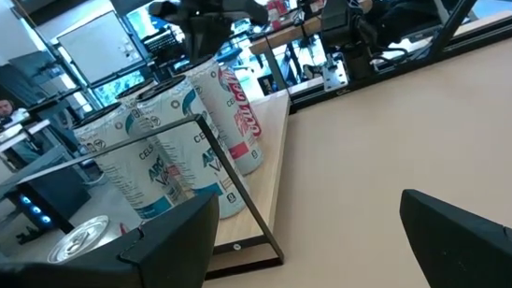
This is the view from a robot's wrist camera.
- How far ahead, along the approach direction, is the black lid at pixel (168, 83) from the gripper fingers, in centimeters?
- Roughly 21.1 centimeters ahead of the tips.
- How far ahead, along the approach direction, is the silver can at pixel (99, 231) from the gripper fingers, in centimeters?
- Roughly 12.9 centimeters ahead of the tips.
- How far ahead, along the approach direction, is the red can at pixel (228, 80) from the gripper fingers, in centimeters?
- Roughly 31.5 centimeters ahead of the tips.
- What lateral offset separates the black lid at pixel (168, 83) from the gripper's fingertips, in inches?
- That's 4.9 inches left.
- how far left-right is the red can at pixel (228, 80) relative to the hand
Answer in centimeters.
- That's 8.4 centimeters left.
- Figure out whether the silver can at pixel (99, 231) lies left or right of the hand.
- Left, as far as I can tell.
